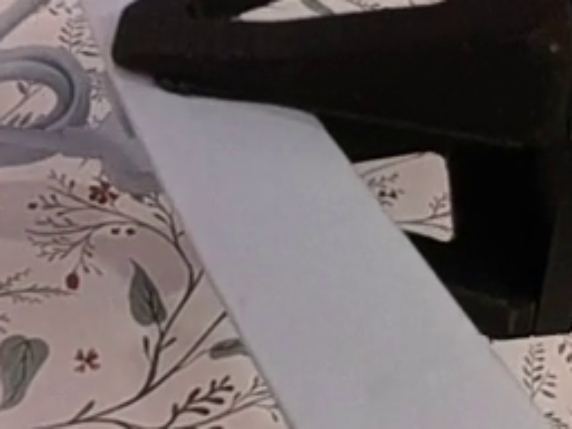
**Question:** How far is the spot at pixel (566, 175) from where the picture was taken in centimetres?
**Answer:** 11.3 centimetres, roughly.

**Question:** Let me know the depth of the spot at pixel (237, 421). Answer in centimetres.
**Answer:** About 28.4 centimetres from the camera.

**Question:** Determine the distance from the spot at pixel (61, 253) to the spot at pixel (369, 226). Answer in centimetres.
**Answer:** Roughly 23.8 centimetres in a straight line.

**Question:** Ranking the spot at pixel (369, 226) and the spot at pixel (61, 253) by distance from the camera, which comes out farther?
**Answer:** the spot at pixel (61, 253)

